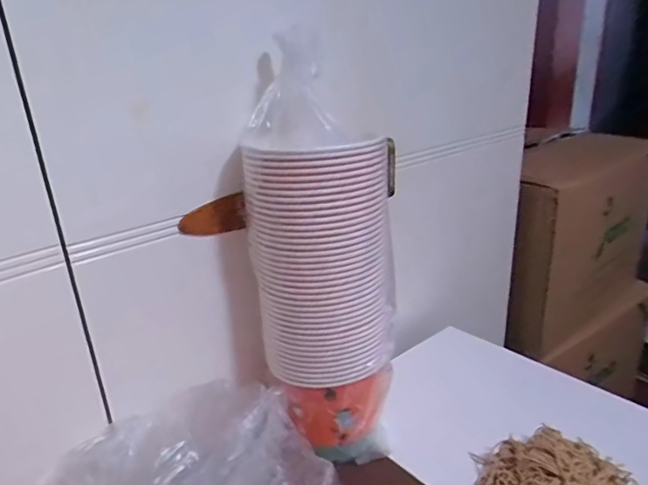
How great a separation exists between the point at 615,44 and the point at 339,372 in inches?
91.58

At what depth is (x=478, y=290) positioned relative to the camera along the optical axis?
139.5cm

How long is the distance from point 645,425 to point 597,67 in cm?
216.5

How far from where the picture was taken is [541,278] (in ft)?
3.861

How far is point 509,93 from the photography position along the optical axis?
1.055 m

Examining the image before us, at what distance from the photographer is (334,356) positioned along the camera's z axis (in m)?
0.615

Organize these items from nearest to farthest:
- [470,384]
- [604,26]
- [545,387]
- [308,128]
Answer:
[308,128] < [545,387] < [470,384] < [604,26]

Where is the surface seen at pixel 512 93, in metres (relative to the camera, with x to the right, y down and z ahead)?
(0.394, -0.312, 1.049)

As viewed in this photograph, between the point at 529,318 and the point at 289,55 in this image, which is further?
the point at 529,318

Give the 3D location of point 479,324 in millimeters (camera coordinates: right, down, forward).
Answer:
(449, 238, 1442)

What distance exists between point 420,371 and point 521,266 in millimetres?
341

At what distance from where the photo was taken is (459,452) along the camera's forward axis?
1.107 metres

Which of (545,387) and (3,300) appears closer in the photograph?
(3,300)

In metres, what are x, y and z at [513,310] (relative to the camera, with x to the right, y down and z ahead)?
(0.485, 0.176, 1.284)

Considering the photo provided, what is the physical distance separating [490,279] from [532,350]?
209 mm

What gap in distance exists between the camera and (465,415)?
1073 mm

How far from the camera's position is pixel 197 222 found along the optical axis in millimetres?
628

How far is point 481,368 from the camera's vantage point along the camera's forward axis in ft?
3.288

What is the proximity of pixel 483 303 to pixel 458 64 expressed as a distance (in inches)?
25.11

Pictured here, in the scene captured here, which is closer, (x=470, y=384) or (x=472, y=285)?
(x=470, y=384)

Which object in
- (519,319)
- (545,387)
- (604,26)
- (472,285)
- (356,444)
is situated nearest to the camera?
(356,444)

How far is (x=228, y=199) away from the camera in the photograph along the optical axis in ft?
2.178

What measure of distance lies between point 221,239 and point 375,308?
213 millimetres
